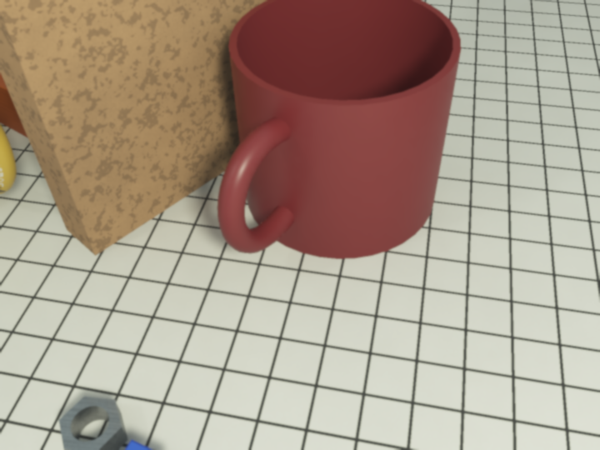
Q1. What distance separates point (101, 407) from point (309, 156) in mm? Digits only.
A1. 116

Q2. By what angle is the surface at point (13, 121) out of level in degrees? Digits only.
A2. 90

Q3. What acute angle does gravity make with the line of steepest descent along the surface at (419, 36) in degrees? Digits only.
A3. 0

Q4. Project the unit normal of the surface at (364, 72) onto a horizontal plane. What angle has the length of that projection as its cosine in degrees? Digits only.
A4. 0

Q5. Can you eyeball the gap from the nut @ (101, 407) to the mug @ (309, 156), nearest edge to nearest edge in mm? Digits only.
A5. 68

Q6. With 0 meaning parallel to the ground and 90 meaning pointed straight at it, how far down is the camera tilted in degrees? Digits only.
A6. 46

